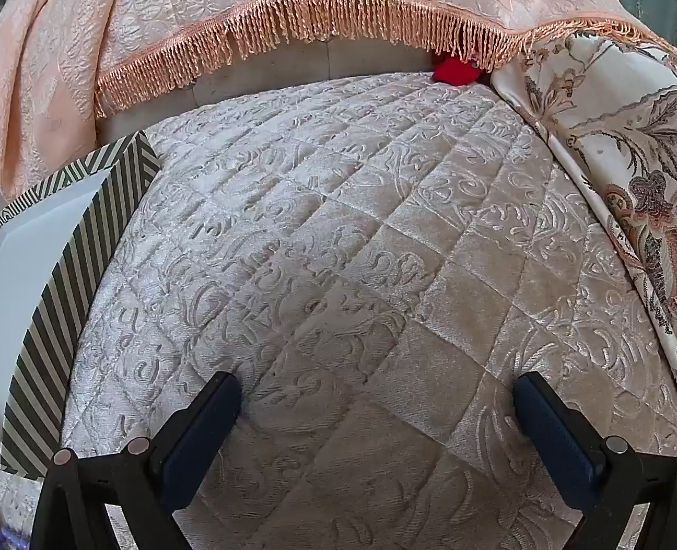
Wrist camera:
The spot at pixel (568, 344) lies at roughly 10.7 centimetres from the camera.
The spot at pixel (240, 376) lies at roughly 11.4 centimetres from the camera.
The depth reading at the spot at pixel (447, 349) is 11.0 centimetres.
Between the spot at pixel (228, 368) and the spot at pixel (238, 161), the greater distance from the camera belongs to the spot at pixel (238, 161).
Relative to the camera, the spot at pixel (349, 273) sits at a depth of 13.4 centimetres.
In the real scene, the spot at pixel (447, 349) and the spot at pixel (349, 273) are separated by 5.0 centimetres, point to point.
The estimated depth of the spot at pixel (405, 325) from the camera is 11.7 centimetres.
